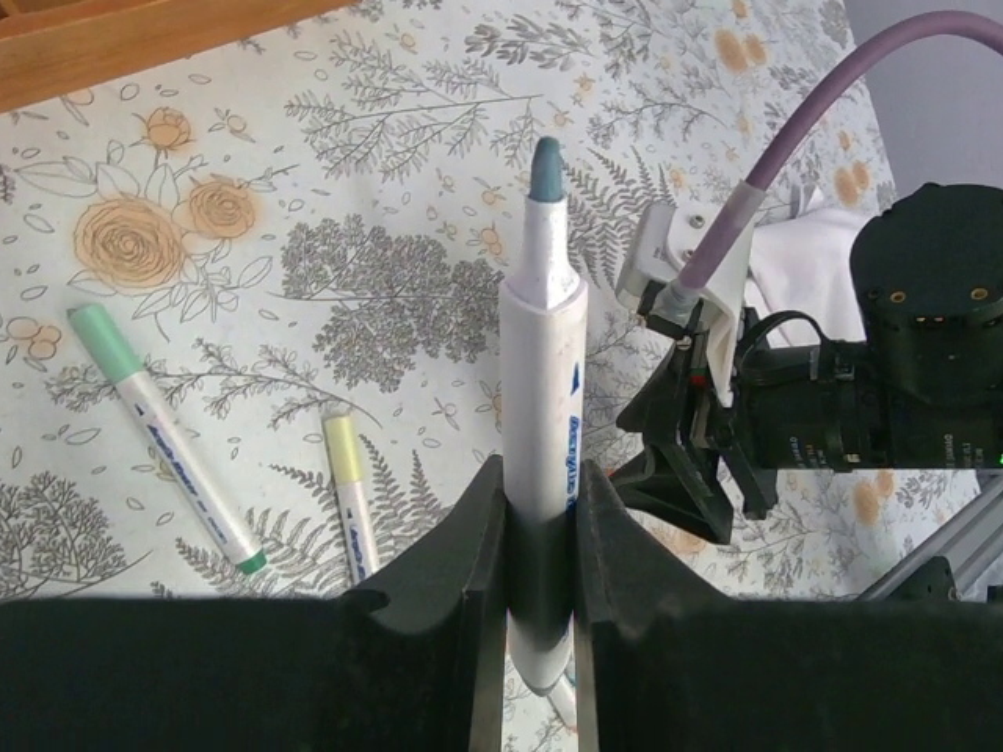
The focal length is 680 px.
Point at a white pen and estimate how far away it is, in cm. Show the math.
Location: (119, 364)
Edge pixels: (82, 308), (258, 571)
Span in pixels = √((258 - 82)² + (571 - 308)²) = 316 px
Real span ≈ 12.3 cm
Distance from the camera = focal length · real span / span in pixels = 680 · 12.3 / 316 = 26.5 cm
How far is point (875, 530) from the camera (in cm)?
58.2
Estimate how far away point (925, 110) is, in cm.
73.7
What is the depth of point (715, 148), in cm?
53.7
